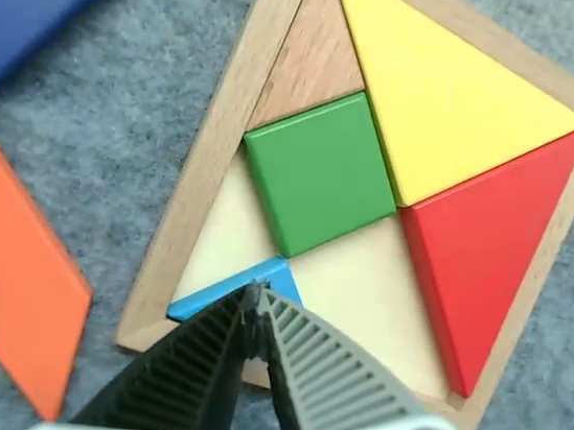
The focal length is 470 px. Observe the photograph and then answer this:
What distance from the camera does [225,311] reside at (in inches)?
4.52

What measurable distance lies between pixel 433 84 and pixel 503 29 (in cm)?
2.8

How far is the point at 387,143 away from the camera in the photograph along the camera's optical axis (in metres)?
0.133

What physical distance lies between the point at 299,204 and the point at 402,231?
0.121 ft

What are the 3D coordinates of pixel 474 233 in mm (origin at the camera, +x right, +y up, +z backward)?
(56, -6, -145)

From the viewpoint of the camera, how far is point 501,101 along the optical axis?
0.464 ft

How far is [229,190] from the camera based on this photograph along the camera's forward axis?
129 millimetres

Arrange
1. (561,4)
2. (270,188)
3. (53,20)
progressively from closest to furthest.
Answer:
(53,20), (270,188), (561,4)

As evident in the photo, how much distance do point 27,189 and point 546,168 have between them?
5.84 inches

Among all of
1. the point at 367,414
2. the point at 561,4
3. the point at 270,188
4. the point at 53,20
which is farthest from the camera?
the point at 561,4

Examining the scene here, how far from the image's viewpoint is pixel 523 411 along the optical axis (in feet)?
0.567

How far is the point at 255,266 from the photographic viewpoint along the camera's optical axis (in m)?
0.133

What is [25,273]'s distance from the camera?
0.109 meters

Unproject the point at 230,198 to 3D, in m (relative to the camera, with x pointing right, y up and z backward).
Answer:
(-0.016, 0.004, -0.129)

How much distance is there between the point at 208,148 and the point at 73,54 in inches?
1.55

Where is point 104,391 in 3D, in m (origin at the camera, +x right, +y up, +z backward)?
(-0.034, -0.033, -0.087)

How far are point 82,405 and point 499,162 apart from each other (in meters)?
0.138

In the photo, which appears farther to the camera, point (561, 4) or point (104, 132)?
point (561, 4)

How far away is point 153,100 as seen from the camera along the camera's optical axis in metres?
0.123

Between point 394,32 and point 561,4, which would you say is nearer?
point 394,32

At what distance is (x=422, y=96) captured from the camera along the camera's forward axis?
5.28 inches

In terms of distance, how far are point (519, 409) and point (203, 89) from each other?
156mm

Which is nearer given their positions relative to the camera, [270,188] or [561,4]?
[270,188]
